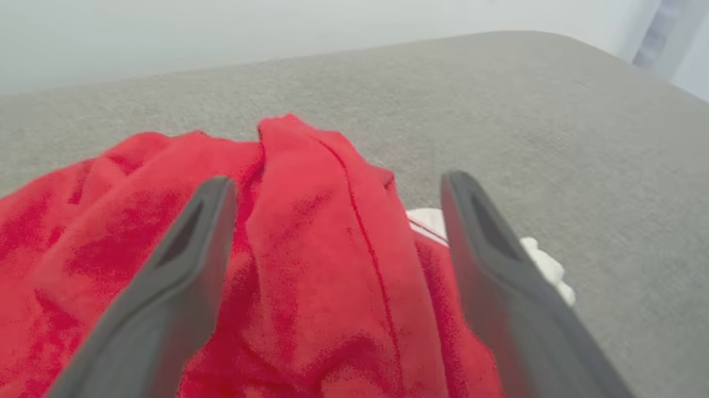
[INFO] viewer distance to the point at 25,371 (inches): 7.3
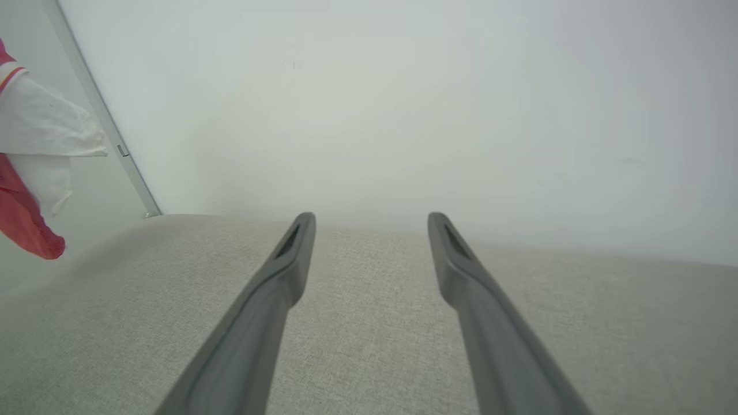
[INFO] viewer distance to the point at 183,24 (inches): 22.9
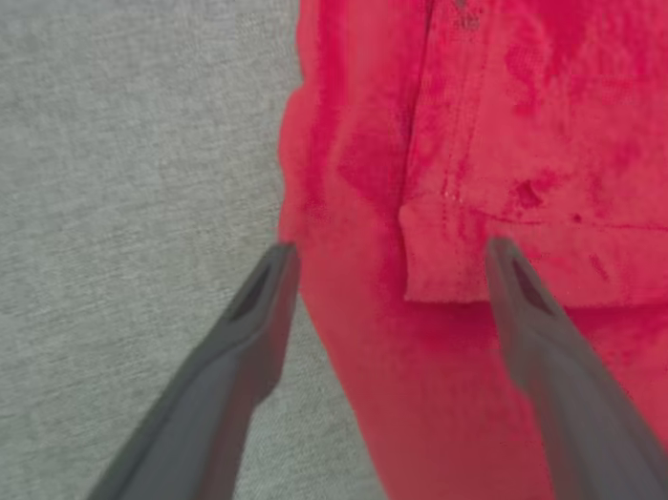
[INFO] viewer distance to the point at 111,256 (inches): 6.0
